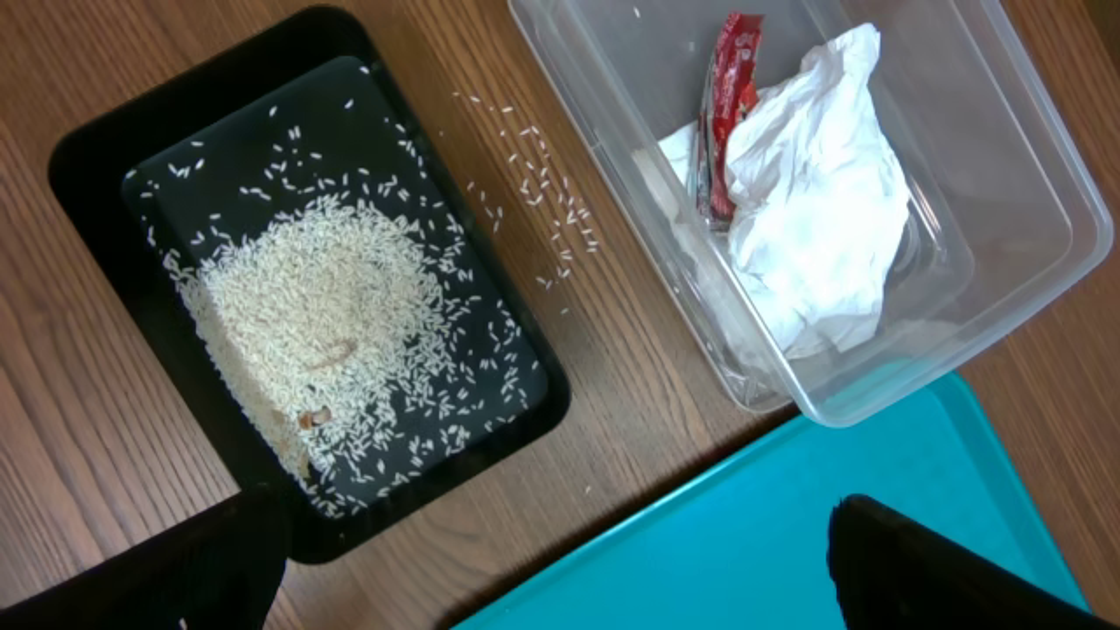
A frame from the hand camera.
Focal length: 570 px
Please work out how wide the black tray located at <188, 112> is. 196 millimeters
